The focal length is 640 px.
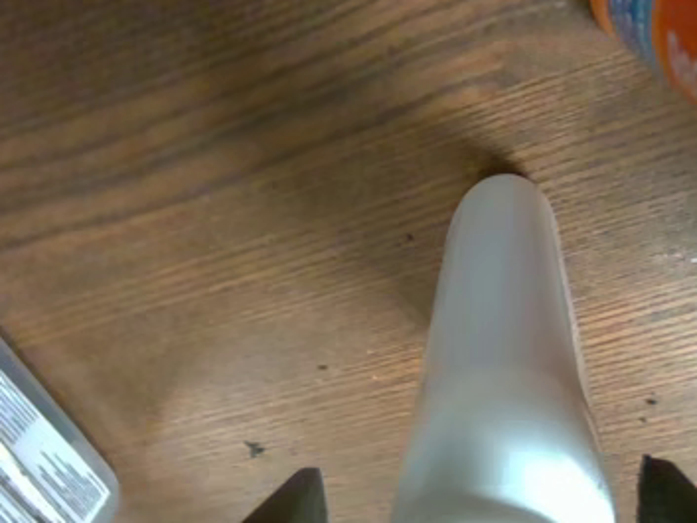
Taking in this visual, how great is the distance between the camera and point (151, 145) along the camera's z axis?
17.7 centimetres

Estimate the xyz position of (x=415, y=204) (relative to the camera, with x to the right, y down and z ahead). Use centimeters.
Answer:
(1.8, -1.5, 16.6)

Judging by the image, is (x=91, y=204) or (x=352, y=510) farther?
(x=91, y=204)

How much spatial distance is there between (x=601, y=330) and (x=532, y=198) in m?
0.05

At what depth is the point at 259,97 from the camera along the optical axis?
164 mm

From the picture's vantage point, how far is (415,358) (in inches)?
7.38

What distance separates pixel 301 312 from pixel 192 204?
0.137 ft

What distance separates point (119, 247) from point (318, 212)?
0.06m

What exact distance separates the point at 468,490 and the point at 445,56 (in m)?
0.10

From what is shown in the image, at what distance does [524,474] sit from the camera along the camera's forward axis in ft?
0.26

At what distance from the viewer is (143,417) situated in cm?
22.0

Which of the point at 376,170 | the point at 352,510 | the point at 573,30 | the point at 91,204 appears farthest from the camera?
the point at 91,204

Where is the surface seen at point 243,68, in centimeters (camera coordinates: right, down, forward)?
(-2.5, -4.7, 16.2)

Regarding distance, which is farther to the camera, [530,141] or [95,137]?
[95,137]

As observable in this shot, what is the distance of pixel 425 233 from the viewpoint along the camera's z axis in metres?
0.17

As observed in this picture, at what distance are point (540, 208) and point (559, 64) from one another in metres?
0.03

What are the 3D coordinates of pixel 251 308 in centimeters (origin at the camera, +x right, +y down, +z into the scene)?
(-2.7, 1.4, 19.2)

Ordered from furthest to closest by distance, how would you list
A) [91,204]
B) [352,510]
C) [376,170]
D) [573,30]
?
[91,204]
[376,170]
[573,30]
[352,510]

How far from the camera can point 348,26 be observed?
0.15 meters

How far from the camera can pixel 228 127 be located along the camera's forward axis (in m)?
0.17

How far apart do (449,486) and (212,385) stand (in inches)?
5.47

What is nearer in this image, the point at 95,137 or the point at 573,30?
the point at 573,30

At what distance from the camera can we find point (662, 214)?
15.2cm
